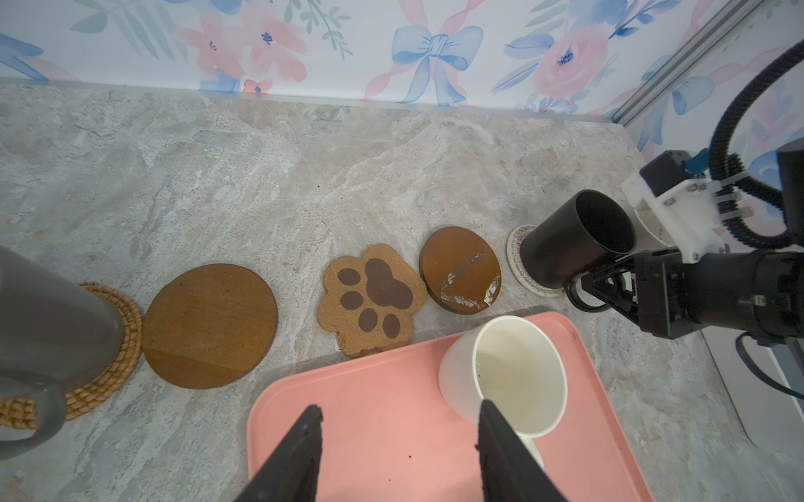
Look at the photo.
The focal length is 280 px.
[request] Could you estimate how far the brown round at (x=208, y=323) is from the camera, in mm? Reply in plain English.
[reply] The z-distance from the camera to the brown round at (x=208, y=323) is 254 mm.
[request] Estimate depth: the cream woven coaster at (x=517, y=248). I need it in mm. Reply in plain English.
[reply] Measured from the camera, the cream woven coaster at (x=517, y=248) is 379 mm away.
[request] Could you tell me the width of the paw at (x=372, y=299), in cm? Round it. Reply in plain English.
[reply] The width of the paw at (x=372, y=299) is 12 cm.
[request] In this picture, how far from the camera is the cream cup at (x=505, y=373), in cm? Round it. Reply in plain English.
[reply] The distance between the lens and the cream cup at (x=505, y=373) is 27 cm.
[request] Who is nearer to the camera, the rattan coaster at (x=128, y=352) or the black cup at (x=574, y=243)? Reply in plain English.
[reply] In this photo, of the rattan coaster at (x=128, y=352) and the black cup at (x=574, y=243), the one closer to the camera is the rattan coaster.
